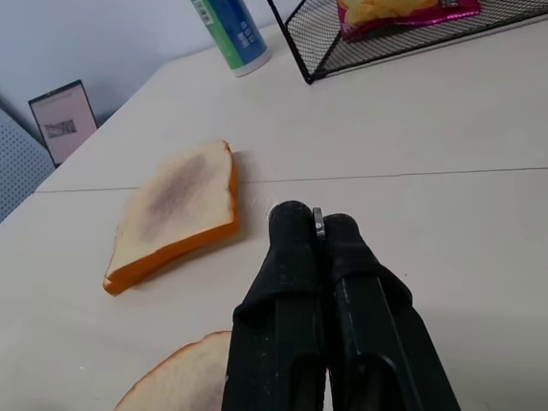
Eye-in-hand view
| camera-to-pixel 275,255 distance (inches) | 3.0 |
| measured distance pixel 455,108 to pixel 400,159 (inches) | 2.2 |
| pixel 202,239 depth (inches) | 10.3 |
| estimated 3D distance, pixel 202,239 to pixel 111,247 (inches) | 5.7 |
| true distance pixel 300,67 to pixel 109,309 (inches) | 11.2 |
